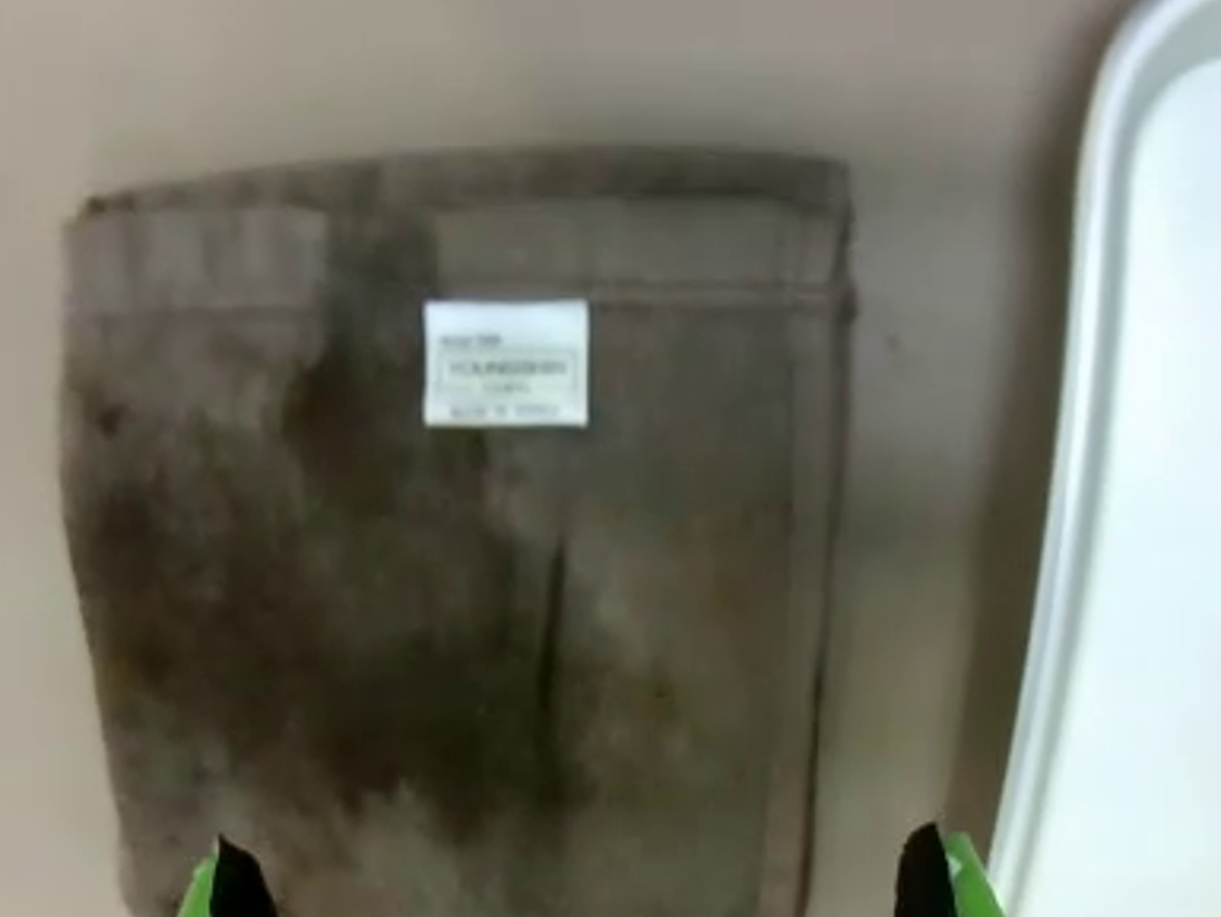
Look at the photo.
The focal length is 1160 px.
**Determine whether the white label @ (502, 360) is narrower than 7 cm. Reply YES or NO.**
YES

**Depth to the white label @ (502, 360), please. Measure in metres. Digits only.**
0.214

